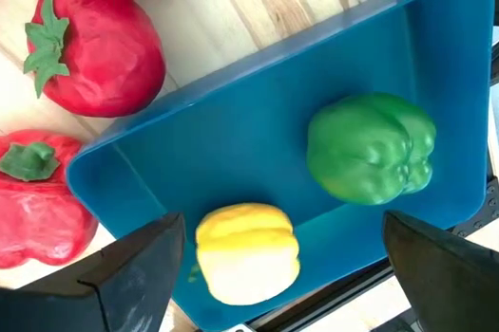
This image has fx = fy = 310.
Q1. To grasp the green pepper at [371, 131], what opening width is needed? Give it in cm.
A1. 7.9 cm

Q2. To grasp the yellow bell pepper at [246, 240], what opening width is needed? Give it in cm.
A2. 7.6 cm

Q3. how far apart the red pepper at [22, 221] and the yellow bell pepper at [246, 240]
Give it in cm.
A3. 13.8 cm

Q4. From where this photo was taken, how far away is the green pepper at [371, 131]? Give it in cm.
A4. 19.0 cm

